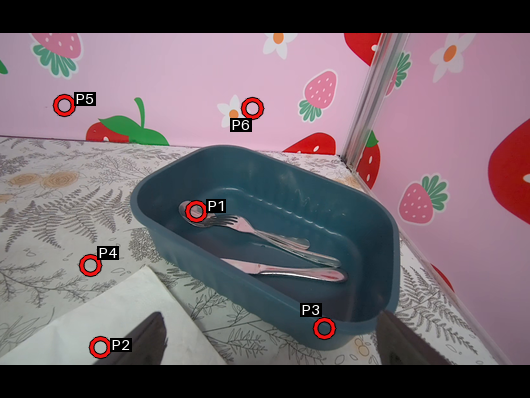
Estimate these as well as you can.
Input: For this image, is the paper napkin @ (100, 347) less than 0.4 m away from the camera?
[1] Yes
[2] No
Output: 1
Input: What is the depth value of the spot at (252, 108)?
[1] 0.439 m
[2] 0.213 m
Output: 1
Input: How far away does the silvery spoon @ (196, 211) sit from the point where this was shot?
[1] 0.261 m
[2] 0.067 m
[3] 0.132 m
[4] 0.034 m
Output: 1
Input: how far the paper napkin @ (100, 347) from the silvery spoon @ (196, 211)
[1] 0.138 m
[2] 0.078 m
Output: 1
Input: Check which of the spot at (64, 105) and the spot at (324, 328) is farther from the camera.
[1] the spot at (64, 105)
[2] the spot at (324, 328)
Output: 1
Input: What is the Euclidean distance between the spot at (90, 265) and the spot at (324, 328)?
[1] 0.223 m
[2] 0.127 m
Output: 1
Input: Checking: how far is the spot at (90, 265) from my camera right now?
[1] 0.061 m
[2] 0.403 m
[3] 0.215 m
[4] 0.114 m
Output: 3
